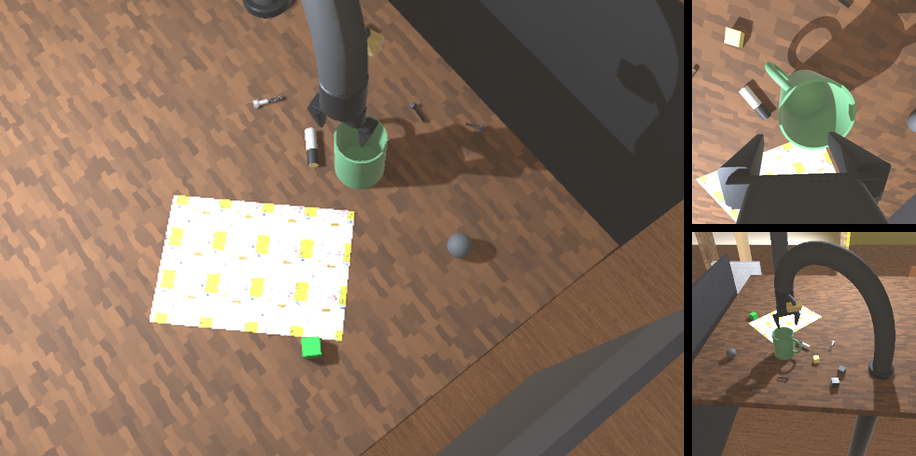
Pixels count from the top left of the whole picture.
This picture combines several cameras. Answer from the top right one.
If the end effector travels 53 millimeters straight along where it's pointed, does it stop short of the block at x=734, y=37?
Yes

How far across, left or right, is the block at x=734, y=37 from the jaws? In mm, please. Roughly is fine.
80 millimeters left.

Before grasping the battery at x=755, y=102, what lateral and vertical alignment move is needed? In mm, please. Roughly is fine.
Go 59 millimeters left and 6 millimeters up.

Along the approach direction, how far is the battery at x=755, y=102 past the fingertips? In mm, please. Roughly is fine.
The battery at x=755, y=102: 102 millimeters.

